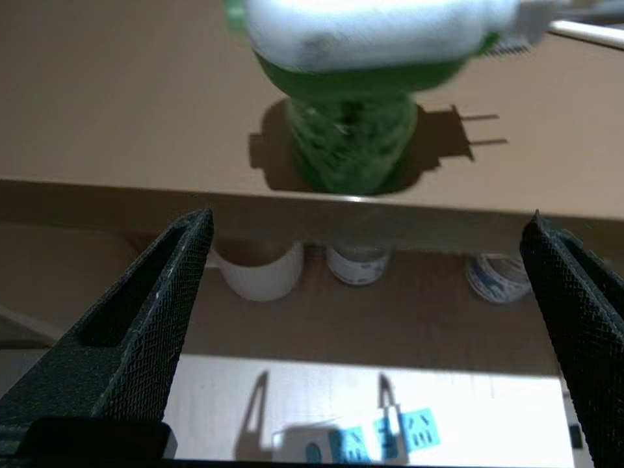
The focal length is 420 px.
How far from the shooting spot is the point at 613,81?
0.189 m

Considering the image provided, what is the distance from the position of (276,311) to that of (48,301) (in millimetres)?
216

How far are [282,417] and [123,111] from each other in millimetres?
340

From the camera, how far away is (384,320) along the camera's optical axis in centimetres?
46.5

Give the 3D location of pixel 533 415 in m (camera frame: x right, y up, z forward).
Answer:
(0.228, -0.187, 0.413)

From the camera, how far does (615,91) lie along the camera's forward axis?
0.611 ft

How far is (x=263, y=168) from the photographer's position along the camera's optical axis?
0.569 ft

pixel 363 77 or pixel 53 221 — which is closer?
pixel 363 77

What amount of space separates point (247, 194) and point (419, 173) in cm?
7.3

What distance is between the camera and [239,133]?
0.182 metres

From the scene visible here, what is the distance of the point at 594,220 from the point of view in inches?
5.23

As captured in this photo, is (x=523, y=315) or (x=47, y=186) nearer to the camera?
(x=47, y=186)

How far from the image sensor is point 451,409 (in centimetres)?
42.0

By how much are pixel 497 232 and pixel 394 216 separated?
1.50 inches

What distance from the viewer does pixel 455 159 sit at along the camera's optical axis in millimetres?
172

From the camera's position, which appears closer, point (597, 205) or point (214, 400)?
point (597, 205)

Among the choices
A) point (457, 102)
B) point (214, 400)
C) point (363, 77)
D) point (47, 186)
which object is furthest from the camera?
point (214, 400)

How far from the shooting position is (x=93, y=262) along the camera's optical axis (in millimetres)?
406

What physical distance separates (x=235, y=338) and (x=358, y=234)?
34.4 cm

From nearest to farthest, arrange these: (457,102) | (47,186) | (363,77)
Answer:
(363,77)
(47,186)
(457,102)

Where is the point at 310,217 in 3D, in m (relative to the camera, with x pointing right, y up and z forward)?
(0.000, 0.006, 0.146)

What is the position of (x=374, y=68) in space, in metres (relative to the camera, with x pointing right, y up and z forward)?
(0.015, 0.040, 0.100)

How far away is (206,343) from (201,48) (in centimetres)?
33.4
